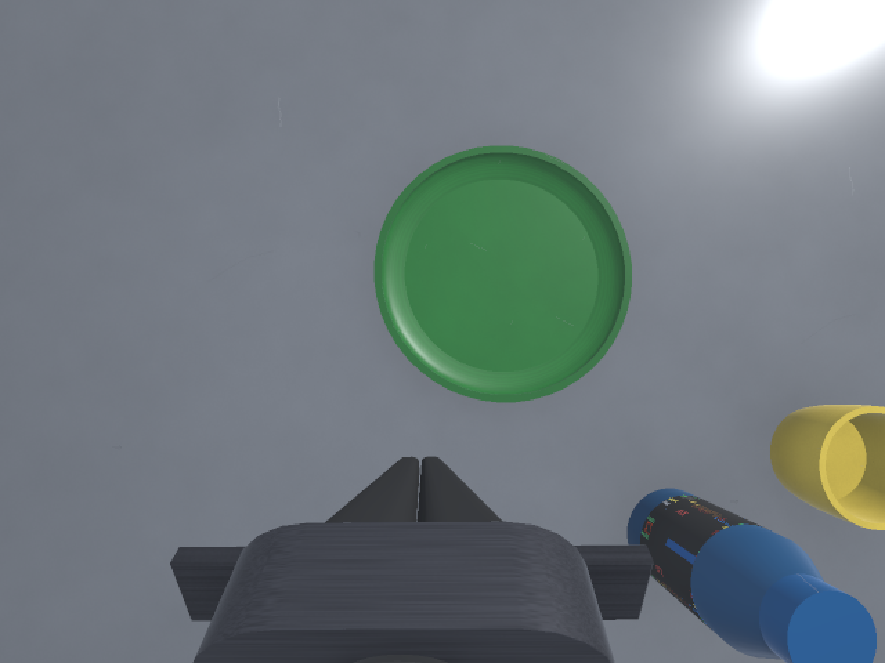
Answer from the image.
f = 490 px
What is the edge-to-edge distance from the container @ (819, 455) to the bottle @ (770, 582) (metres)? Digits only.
0.039
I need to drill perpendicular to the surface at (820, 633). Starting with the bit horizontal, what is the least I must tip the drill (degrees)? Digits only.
90
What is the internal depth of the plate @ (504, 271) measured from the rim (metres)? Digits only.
0.007
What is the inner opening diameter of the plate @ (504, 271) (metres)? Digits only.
0.126
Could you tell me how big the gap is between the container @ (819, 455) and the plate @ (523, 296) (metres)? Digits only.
0.100
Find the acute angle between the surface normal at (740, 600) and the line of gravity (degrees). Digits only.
63
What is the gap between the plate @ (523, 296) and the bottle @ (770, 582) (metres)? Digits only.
0.071
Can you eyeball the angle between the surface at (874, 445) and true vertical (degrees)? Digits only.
8
